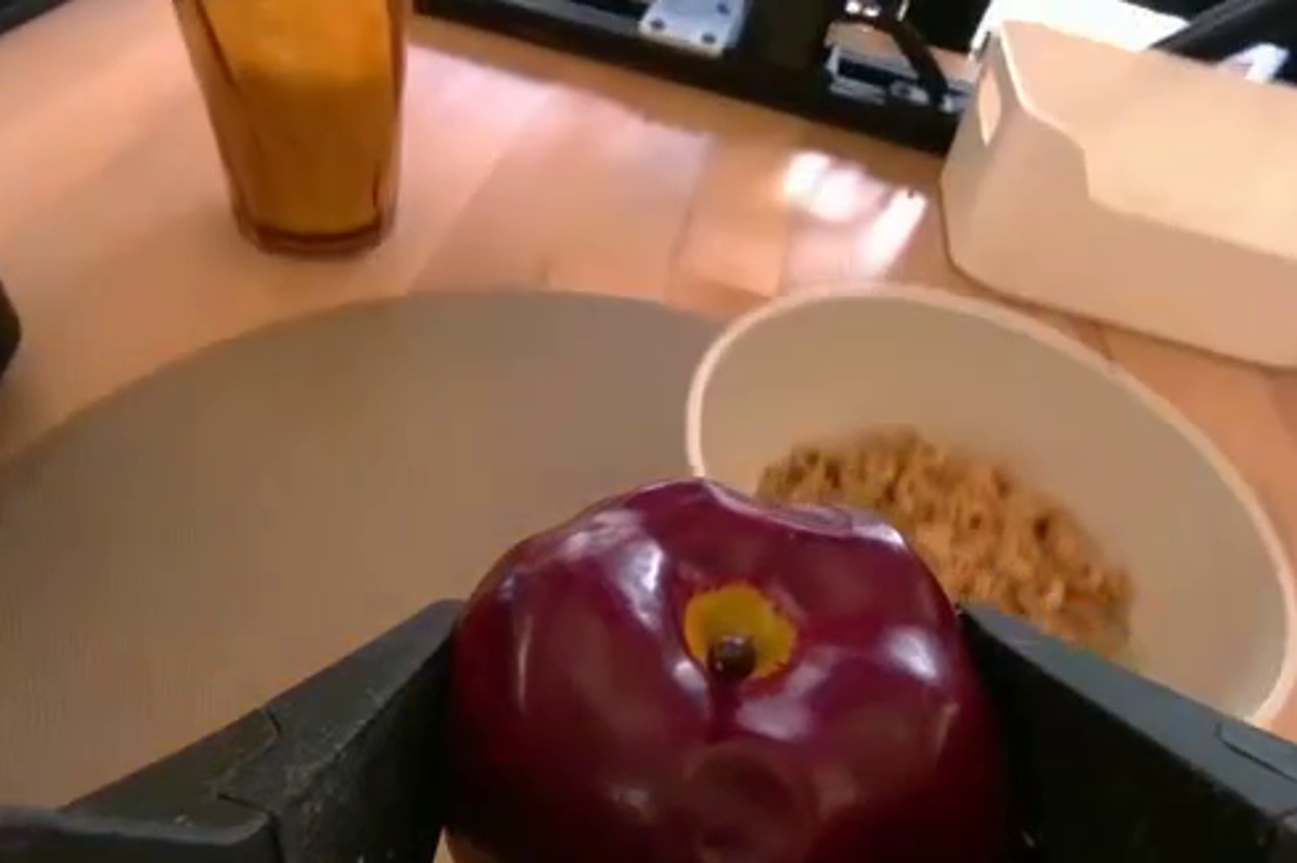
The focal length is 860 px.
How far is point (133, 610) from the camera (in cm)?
22.2
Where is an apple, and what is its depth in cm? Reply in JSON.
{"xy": [729, 784], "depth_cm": 7.6}
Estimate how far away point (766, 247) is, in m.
0.397
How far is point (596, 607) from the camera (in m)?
0.085
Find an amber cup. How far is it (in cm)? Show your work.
Location: (292, 56)
Endpoints: (213, 127), (398, 127)
Apparent size = 398 - 213 = 185 px
Physical size ≈ 6.3 cm
Depth = focal length * physical size / apparent size = 860 * 6.3 / 185 = 29.3 cm
